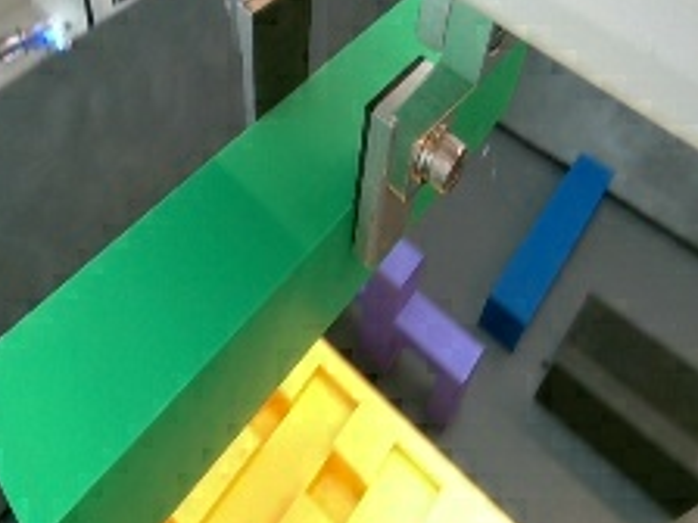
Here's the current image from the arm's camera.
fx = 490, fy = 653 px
Looking at this picture, how long is the blue bar? Round it. Answer in a sentence.

The actual length of the blue bar is close to 0.19m.

Estimate the camera's range to the blue bar. Round it. Answer in a sentence.

In camera coordinates, the blue bar has a depth of 0.45m.

